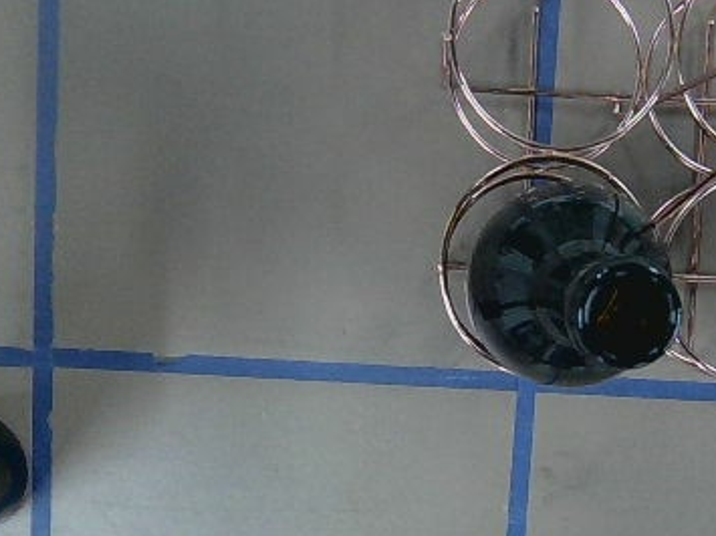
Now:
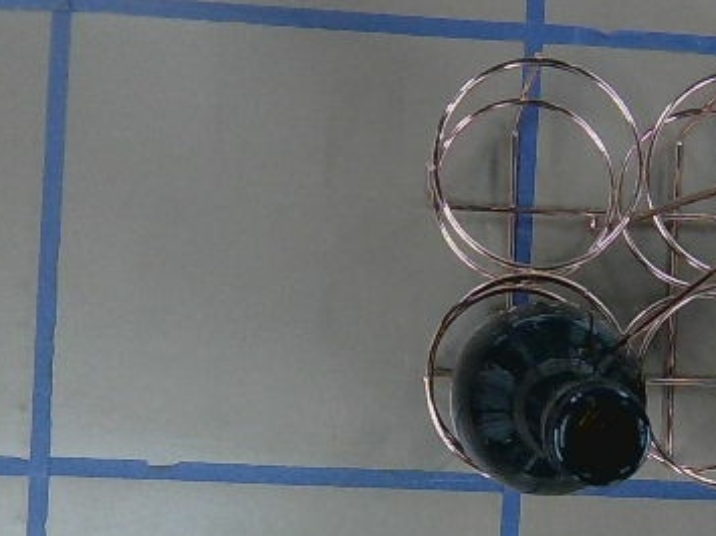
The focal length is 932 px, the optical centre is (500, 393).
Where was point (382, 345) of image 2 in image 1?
[393, 236]
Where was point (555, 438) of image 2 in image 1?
[579, 318]
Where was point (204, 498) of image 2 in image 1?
[211, 392]
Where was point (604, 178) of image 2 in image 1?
[630, 56]
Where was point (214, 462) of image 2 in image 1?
[221, 355]
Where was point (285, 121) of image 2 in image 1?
out of view
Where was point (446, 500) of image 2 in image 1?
[459, 398]
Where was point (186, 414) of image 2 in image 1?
[191, 305]
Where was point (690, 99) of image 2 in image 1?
out of view
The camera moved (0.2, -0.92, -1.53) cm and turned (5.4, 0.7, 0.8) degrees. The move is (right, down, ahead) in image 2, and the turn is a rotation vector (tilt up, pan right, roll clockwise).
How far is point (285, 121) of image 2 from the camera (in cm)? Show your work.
Same point in image 1: out of view, so can't triangulate
Depth by eye ≈ 48.2 cm
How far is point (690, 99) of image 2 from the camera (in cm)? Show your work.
Same point in image 1: out of view, so can't triangulate
Depth by eye ≈ 49.5 cm
